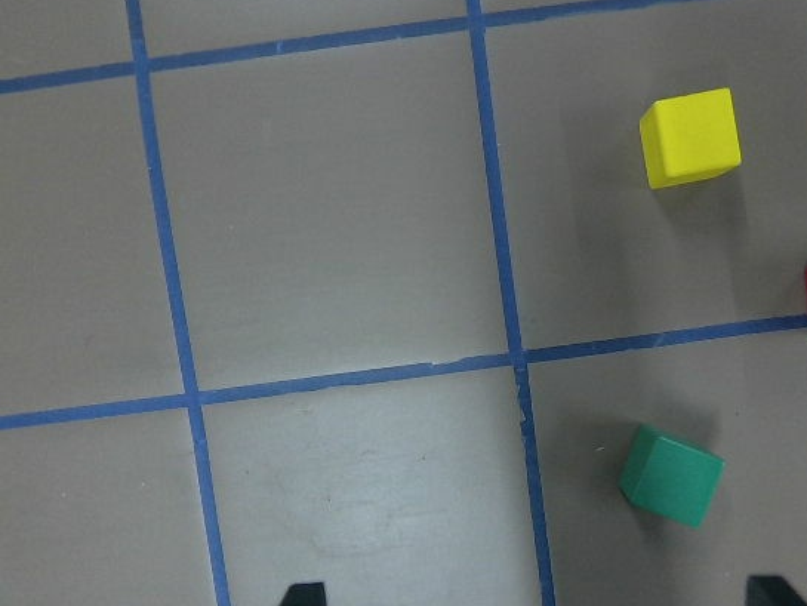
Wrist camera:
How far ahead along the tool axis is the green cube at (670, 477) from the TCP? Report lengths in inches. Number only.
11.4
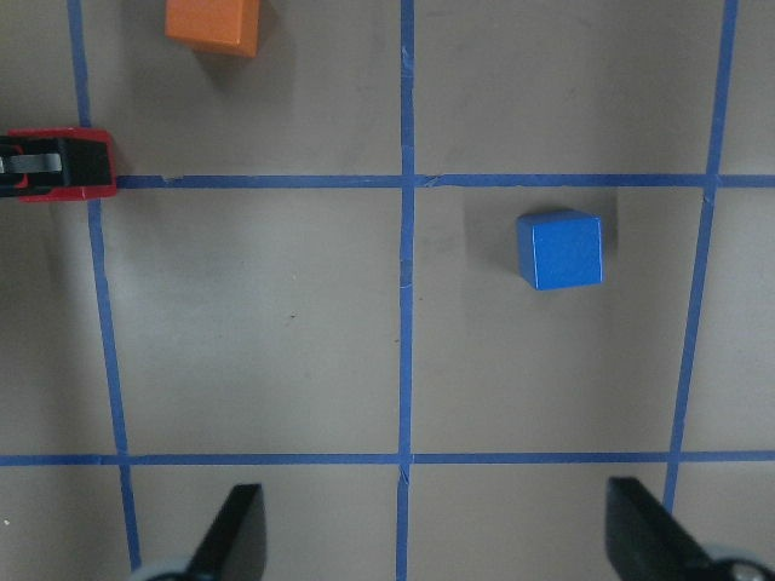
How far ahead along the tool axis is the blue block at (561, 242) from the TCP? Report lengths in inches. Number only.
9.9
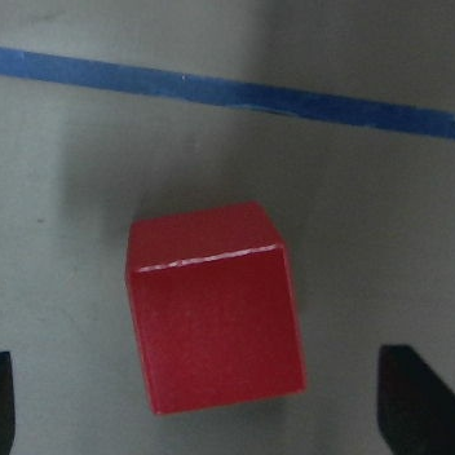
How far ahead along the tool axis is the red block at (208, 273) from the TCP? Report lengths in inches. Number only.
0.7
